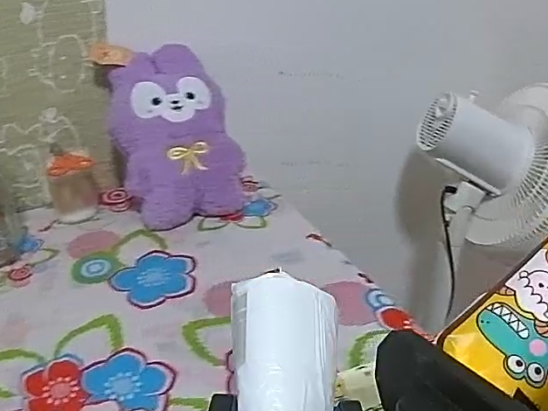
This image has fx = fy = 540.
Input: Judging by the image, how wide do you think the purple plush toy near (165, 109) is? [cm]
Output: 11.8 cm.
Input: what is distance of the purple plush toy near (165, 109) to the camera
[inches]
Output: 22.0 in.
